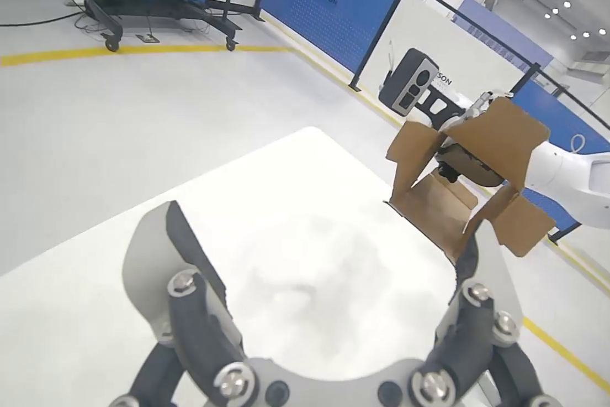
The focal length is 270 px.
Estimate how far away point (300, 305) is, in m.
0.389
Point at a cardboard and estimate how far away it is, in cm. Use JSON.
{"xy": [501, 137], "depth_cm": 17.0}
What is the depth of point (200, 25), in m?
2.325
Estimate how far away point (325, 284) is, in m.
0.436
